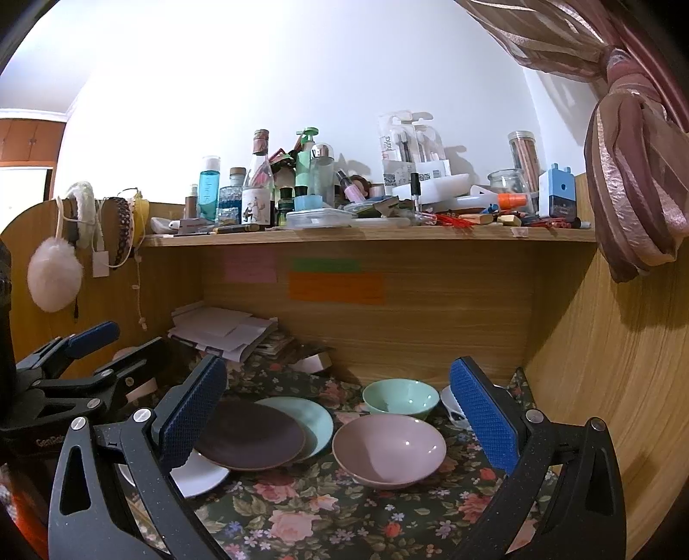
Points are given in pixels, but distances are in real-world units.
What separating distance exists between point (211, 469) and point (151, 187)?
2.768 ft

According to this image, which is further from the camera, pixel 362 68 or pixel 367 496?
pixel 362 68

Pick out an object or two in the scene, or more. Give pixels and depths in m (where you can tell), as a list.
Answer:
- pink bowl [390, 448]: 0.356 m
- dark brown plate [250, 435]: 0.388 m
- pale teal plate [312, 416]: 0.458 m
- tied curtain [633, 194]
- mint green bowl [401, 399]: 0.507 m
- small white bowl [452, 409]: 0.401 m

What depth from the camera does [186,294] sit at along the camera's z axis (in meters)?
0.588

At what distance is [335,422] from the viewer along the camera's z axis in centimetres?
44.6

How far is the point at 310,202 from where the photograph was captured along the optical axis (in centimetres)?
30.6

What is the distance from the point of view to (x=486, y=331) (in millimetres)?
476

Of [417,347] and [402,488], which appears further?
[417,347]

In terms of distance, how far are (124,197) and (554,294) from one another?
804 mm

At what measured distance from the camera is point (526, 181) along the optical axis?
1.135 feet

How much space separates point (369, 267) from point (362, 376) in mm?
241

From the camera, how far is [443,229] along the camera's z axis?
274 mm

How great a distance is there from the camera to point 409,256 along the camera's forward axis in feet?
1.635

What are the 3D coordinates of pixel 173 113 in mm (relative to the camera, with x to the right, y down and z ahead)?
(-549, -580, 628)

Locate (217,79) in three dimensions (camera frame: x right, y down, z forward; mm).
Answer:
(-365, -627, 568)

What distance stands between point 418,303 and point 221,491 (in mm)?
474

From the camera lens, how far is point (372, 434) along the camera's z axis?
0.374 metres

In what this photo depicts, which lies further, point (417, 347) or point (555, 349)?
point (417, 347)
